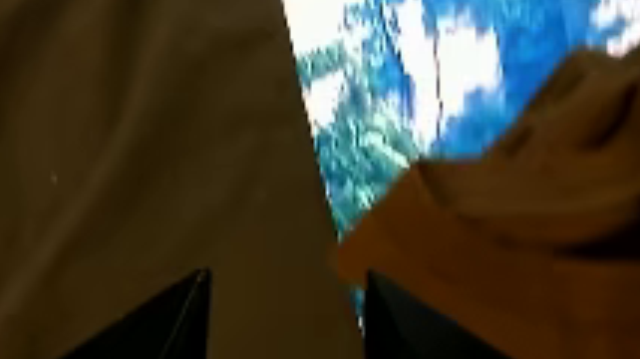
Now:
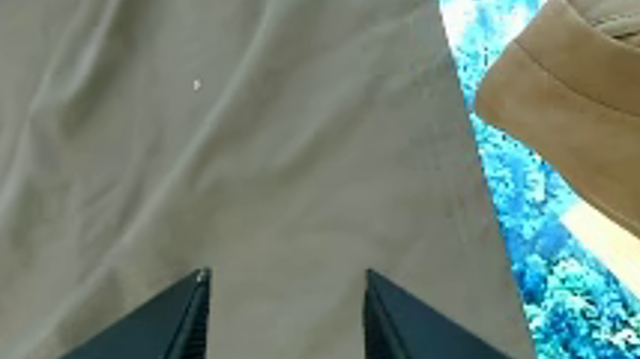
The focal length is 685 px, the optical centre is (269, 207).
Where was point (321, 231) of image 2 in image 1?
hidden
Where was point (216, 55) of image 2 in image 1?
[76, 154]
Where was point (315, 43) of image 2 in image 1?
[180, 150]
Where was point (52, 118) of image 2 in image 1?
out of view
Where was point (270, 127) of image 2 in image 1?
[133, 236]
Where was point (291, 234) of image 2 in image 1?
hidden
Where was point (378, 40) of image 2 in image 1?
[245, 152]
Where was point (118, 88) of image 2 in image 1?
out of view
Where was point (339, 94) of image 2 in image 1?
[205, 206]
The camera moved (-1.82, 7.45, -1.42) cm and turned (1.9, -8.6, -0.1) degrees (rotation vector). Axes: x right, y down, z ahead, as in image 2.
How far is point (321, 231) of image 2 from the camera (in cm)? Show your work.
Match in image 1: hidden, so can't triangulate
Estimated depth ~ 38.0 cm
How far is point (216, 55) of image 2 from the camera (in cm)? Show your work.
Match in image 1: (76, 154)
Lens distortion: small
Corrected for the turn = (76, 154) rotated by (-1.9, 8.6, 0.1) degrees = (184, 178)
Disparity in y = 178 - 55 = 123 px
Pixels from centre = 178 - 207 = -29 px
Depth = (focal length * move down - pixels from centre * move ahead) / disparity = (685 * 7.45 - (-29) * (-1.42)) / 123 = (5103.25 - 41.18) / 123 = 5062.07 / 123 = 41.2 cm
